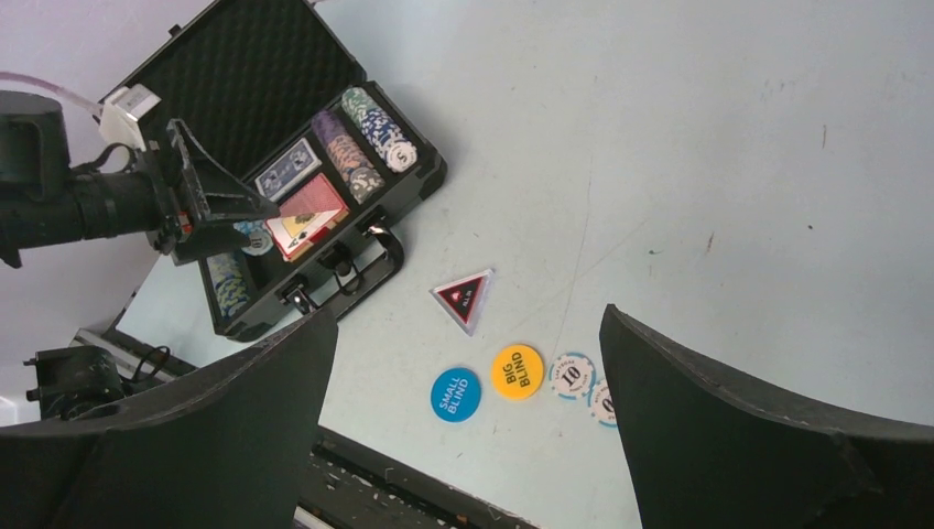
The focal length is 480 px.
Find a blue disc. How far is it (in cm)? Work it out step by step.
Location: (455, 390)
Edge pixels: (455, 368), (455, 421)
Span in pixels = 421 - 368 = 53 px
Physical span: about 4.8 cm
Depth = focal length * physical span / span in pixels = 480 * 4.8 / 53 = 43.5 cm
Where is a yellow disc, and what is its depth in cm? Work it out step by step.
Location: (517, 374)
Edge pixels: (517, 345), (517, 399)
Span in pixels = 399 - 345 = 54 px
Physical span: about 4.9 cm
Depth = focal length * physical span / span in pixels = 480 * 4.9 / 54 = 43.6 cm
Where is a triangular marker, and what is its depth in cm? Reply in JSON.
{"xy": [462, 294], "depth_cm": 49.5}
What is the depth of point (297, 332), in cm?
11.8
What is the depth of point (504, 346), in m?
0.450
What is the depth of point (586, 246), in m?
0.464
